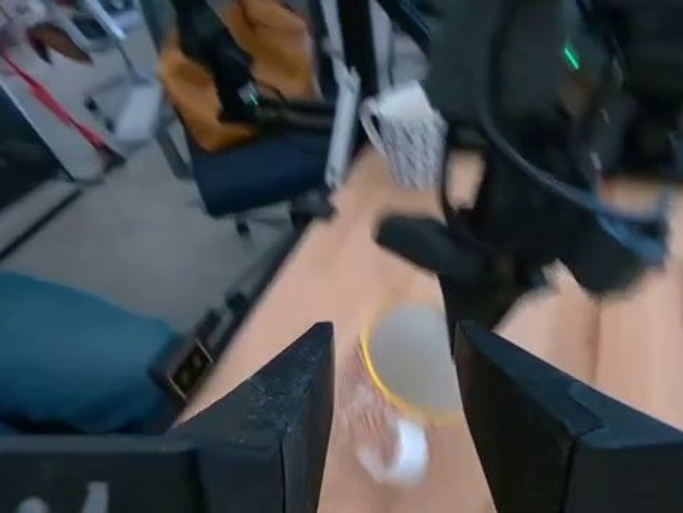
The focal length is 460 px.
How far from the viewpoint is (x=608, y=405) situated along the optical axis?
65mm

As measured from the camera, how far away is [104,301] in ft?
2.181

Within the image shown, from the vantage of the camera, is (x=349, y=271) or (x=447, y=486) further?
(x=349, y=271)

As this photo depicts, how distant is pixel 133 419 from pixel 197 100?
798 mm

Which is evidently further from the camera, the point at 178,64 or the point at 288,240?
the point at 178,64

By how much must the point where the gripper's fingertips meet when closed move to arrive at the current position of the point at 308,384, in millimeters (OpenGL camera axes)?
(-19, -1, 36)

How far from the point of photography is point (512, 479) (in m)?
0.076

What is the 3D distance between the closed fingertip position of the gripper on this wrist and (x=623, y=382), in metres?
0.350

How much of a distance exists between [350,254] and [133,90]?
37.05 inches

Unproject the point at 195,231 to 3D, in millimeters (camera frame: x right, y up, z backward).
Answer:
(-512, 87, -1644)

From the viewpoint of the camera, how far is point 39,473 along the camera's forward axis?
36 mm

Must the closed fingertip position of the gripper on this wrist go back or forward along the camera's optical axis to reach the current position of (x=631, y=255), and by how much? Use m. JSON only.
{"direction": "forward", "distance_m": 0.110}

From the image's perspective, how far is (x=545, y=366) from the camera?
80 millimetres

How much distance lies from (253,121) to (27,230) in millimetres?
1488

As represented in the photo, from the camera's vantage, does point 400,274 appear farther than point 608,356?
Yes

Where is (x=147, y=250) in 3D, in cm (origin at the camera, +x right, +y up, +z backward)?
(-67.3, 2.2, -162.2)

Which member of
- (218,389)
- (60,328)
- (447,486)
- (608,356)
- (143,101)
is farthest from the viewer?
(143,101)

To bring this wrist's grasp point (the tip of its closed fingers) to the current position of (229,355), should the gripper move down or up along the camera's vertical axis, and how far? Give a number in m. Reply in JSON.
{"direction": "down", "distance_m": 0.076}

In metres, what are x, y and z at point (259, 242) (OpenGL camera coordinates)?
(-0.270, 0.045, -1.549)

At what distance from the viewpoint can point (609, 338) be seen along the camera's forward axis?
1.301 ft

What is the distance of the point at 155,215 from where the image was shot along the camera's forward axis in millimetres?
1745

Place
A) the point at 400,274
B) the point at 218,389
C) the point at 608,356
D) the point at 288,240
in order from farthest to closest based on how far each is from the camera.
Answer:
the point at 288,240, the point at 400,274, the point at 218,389, the point at 608,356

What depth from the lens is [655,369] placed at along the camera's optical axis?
1.220 ft

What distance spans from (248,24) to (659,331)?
1110 millimetres

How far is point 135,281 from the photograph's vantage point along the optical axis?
1527mm
